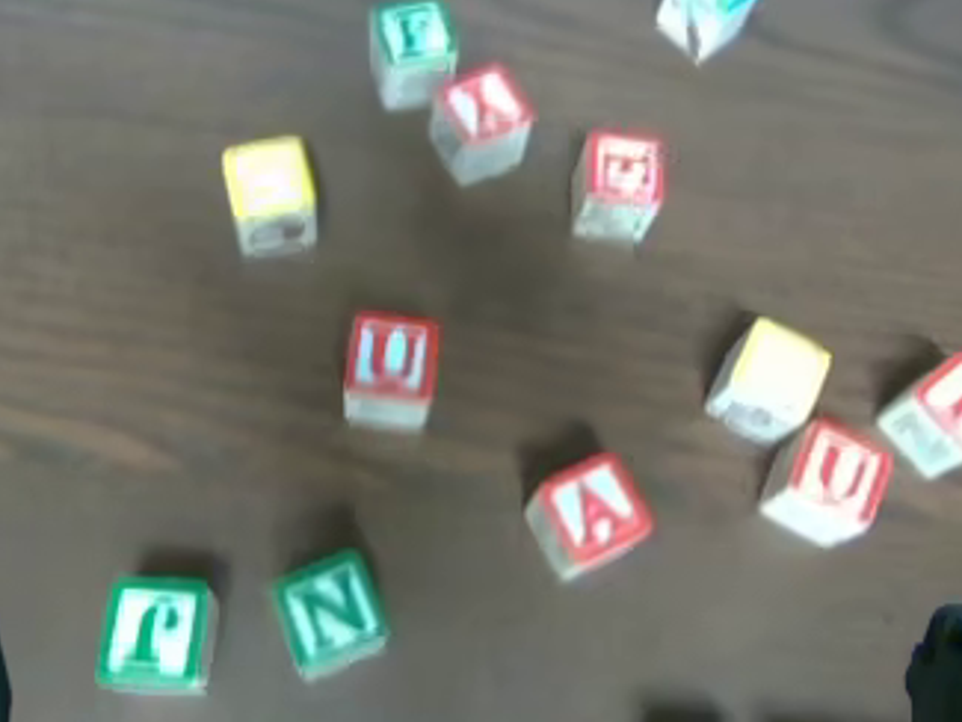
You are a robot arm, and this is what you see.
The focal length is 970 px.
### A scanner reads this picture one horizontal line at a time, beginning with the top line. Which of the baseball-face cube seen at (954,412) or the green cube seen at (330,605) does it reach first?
the baseball-face cube

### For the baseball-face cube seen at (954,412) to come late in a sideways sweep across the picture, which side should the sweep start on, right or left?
left

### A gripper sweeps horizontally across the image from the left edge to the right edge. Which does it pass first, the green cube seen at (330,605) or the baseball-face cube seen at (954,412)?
the green cube

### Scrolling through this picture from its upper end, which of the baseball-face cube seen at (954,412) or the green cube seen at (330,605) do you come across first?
the baseball-face cube

